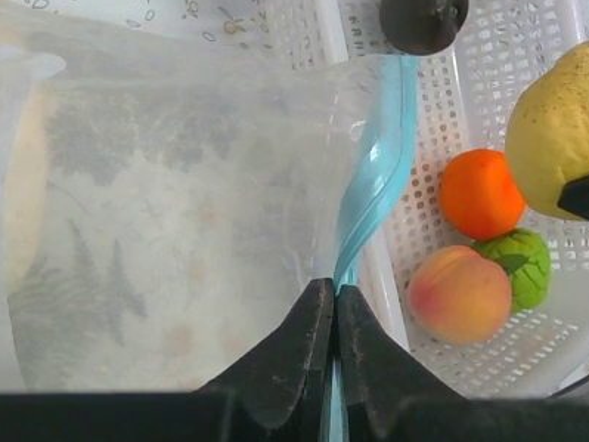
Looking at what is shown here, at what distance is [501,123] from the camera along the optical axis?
1.611ft

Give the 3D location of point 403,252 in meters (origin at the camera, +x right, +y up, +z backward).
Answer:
(0.088, -0.025, -0.460)

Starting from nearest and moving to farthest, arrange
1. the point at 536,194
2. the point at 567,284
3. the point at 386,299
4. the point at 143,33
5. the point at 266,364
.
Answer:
the point at 266,364
the point at 536,194
the point at 386,299
the point at 143,33
the point at 567,284

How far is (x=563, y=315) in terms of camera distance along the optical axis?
1.553ft

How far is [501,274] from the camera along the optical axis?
42.1cm

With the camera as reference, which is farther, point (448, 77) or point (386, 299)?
point (448, 77)

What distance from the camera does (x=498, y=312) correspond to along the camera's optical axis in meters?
0.41

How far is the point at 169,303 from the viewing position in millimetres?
352

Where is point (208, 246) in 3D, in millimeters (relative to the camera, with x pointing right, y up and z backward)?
(-53, -16, -368)

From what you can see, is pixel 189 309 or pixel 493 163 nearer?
pixel 189 309

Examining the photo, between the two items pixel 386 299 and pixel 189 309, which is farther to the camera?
pixel 189 309

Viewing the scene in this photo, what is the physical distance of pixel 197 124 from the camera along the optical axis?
36.5cm

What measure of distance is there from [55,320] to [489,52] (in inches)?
15.36

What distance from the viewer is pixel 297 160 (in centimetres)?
40.6

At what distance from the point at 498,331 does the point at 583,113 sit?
0.733ft

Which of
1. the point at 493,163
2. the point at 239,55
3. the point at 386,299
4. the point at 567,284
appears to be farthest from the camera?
the point at 567,284

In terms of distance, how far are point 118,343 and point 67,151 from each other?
0.11 m

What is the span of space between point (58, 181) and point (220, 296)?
0.385 ft

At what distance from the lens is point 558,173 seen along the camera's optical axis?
0.856 feet

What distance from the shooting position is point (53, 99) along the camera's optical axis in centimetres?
31.7

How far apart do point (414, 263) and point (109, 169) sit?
24.9 centimetres

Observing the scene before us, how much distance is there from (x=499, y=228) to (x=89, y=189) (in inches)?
11.87

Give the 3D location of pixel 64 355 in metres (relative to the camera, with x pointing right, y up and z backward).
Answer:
(-0.122, -0.072, -0.317)
